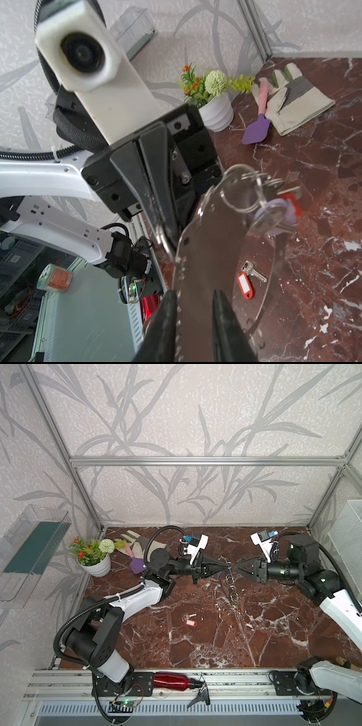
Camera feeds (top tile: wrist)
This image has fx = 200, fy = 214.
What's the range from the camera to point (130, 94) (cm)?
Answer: 14.7
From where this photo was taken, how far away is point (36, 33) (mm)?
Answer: 104
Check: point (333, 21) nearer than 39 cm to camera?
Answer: No.
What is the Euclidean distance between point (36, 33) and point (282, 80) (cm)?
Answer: 65.3
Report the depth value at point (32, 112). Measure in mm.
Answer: 611
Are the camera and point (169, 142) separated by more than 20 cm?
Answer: No.
